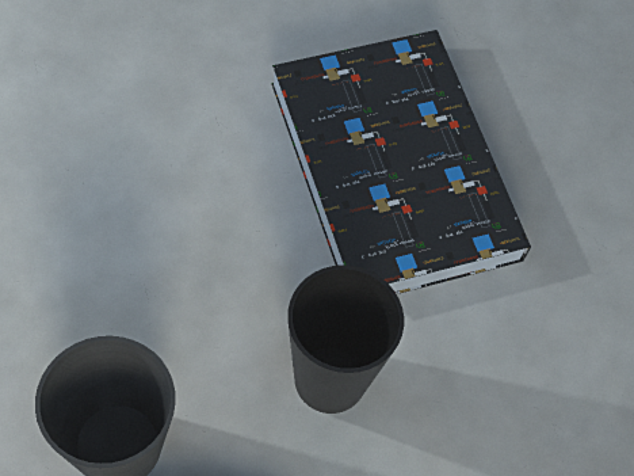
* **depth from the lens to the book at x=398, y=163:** 34.8 inches
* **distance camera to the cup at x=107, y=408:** 31.4 inches
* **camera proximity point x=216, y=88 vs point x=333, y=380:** point x=333, y=380
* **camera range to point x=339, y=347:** 32.7 inches
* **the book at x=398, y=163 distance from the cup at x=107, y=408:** 11.4 inches
